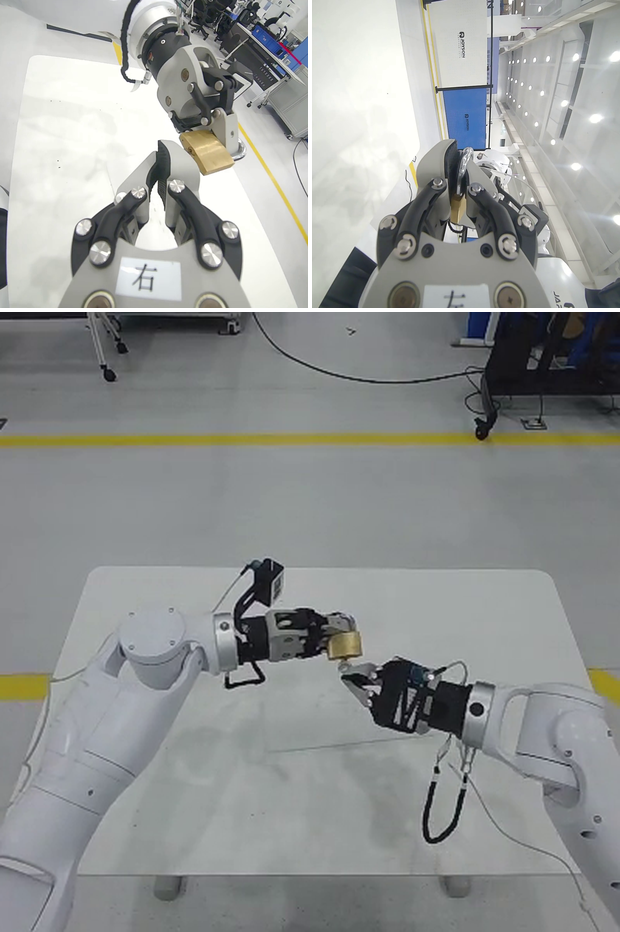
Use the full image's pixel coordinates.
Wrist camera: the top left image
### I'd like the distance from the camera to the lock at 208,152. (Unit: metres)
0.136 metres.

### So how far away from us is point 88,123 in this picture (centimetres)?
It's roughly 40.5 centimetres from the lens.

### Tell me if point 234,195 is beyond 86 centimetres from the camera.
no

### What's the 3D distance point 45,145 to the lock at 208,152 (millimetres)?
They're about 366 millimetres apart.

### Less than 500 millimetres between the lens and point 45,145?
yes

